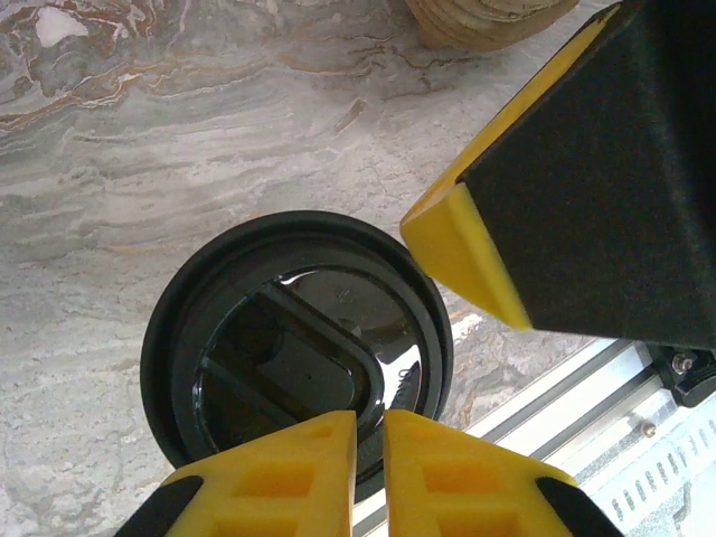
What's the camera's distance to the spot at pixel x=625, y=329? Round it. 8 centimetres
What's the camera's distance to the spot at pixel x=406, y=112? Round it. 26 centimetres
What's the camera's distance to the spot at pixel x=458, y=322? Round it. 27 centimetres
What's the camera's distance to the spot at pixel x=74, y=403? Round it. 21 centimetres
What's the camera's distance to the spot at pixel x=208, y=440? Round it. 11 centimetres
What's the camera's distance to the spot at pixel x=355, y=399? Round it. 11 centimetres
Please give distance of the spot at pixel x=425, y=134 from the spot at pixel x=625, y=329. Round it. 20 centimetres
